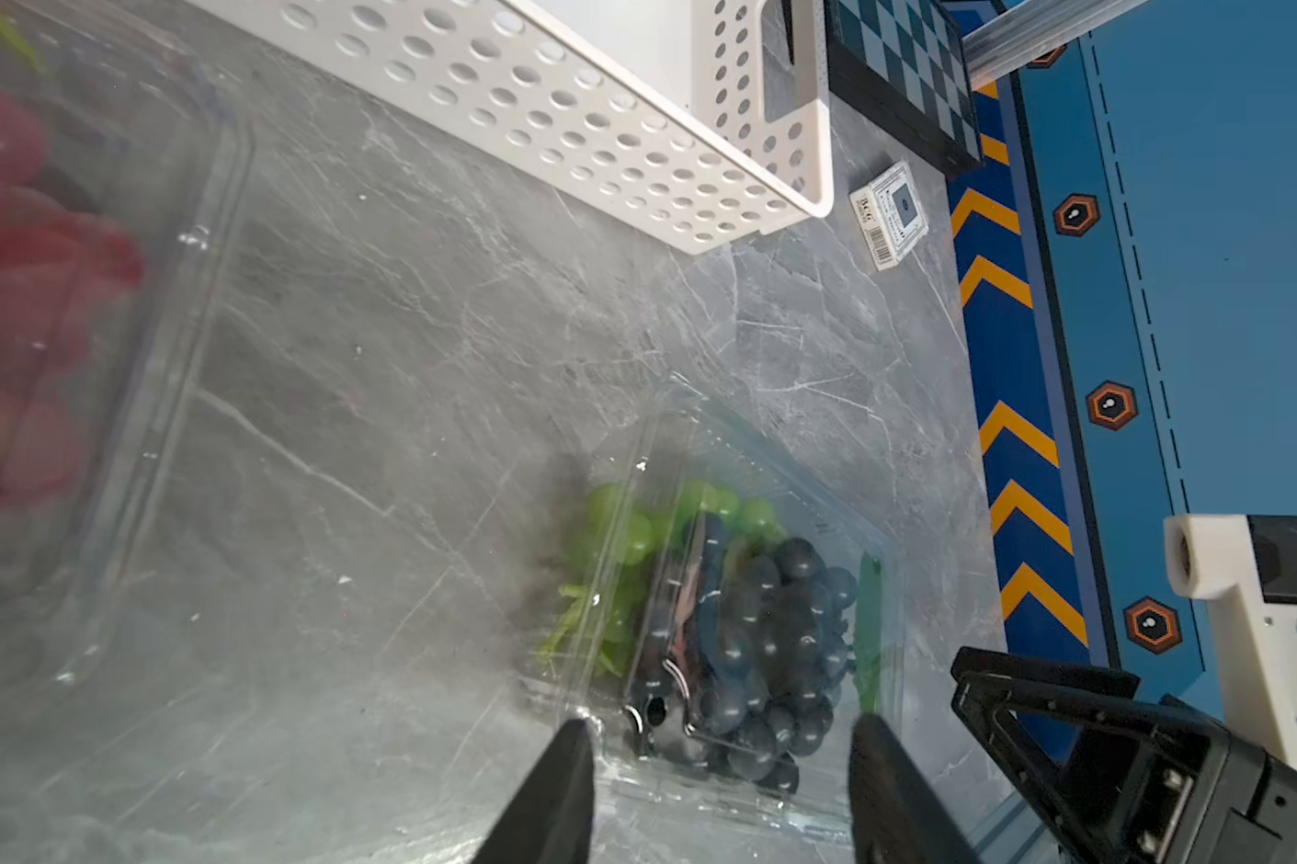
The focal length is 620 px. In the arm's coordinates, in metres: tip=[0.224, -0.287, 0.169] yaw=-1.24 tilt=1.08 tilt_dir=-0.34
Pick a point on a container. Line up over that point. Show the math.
Container: at (75, 140)
Where the gripper would land: (352, 678)
Error right in the picture ≈ -0.088 m
Error up in the picture ≈ 0.131 m
Picture right, in the arm's axes = (cos(yaw), sin(yaw)) = (cos(-1.24), sin(-1.24)) = (0.325, -0.946)
Picture up, in the arm's axes = (-sin(yaw), cos(yaw)) = (0.946, 0.325)
Move = error right × picture right + error up × picture up = -0.088 × (0.325, -0.946) + 0.131 × (0.946, 0.325) = (0.095, 0.126) m
Target = tip + move = (0.224, -0.287) + (0.095, 0.126) = (0.319, -0.161) m
Distance to move = √(0.095² + 0.126²) = 0.158 m
Lined up before the move (within 0.02 m)? 0.158 ≥ 0.02, so no
